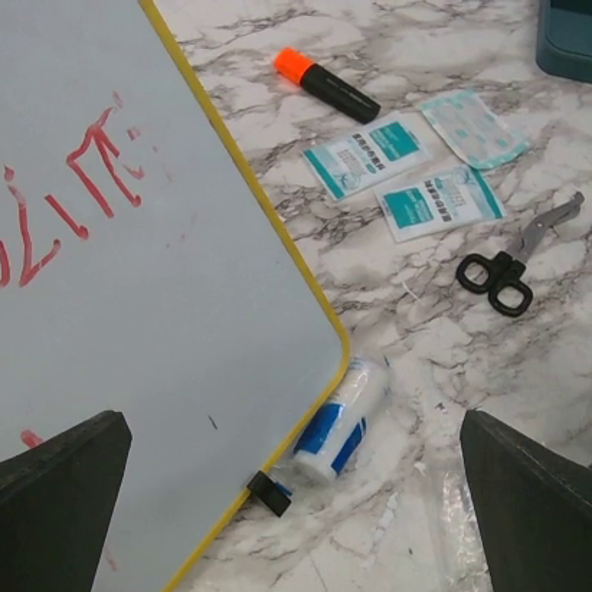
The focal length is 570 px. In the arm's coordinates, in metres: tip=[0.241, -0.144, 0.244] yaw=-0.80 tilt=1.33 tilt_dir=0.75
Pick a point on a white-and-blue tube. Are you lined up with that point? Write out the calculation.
White-and-blue tube: pixel (340, 418)
Where the gripper would land if lowered straight down: (284, 543)
Error right in the picture ≈ 0.034 m
Error up in the picture ≈ 0.073 m
Picture right, in the arm's axes = (cos(yaw), sin(yaw)) = (cos(-0.80), sin(-0.80)) = (0.697, -0.717)
Picture up, in the arm's axes = (-sin(yaw), cos(yaw)) = (0.717, 0.697)
Move = error right × picture right + error up × picture up = 0.034 × (0.697, -0.717) + 0.073 × (0.717, 0.697) = (0.076, 0.027) m
Goal = tip + move = (0.241, -0.144) + (0.076, 0.027) = (0.317, -0.117) m
Length of the move = √(0.076² + 0.027²) = 0.081 m
Lined up (within 0.02 m)? 0.081 ≥ 0.02, so no
